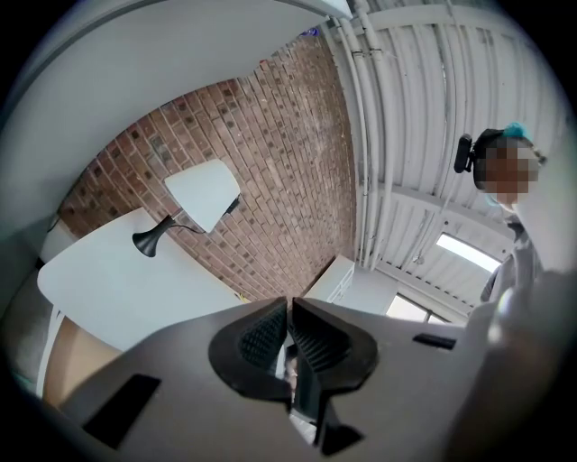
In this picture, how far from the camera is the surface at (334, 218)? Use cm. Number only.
161.8

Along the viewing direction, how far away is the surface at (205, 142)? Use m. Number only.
0.543

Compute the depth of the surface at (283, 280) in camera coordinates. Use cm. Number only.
137.7

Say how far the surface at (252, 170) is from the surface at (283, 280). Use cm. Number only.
109.3

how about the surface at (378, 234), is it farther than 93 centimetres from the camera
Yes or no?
Yes

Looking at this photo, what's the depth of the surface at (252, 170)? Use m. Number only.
0.768

